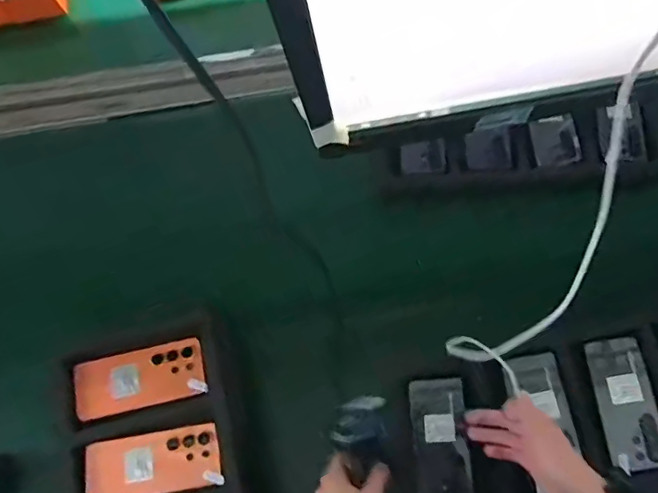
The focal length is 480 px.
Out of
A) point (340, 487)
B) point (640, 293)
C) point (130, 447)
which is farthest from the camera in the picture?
point (130, 447)

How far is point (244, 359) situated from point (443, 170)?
45.5 cm

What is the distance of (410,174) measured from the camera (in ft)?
2.767

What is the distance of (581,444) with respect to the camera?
0.551 metres

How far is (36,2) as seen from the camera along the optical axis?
103.6 cm

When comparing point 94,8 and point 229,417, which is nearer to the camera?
point 229,417

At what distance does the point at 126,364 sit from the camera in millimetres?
694

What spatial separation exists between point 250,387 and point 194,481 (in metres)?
0.135

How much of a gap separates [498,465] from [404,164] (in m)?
0.504

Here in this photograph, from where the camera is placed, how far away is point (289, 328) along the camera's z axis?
0.740 m

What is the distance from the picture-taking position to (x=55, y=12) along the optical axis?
3.463 feet

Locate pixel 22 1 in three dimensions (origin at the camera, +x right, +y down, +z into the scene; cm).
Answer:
(-54.9, -44.3, 103.2)

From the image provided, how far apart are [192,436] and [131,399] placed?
10.4 cm

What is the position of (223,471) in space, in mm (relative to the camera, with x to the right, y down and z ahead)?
(-132, 290, 622)

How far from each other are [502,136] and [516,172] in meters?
0.067

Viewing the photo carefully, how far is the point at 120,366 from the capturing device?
69.4cm

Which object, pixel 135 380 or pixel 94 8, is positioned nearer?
pixel 135 380

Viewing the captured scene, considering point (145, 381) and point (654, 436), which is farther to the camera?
point (145, 381)

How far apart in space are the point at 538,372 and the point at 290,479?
0.363 m

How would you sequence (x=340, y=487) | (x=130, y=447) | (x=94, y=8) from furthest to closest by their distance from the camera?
(x=94, y=8), (x=130, y=447), (x=340, y=487)

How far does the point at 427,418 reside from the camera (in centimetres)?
62.8

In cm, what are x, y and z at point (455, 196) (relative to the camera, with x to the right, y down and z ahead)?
(22.9, -8.9, 84.9)
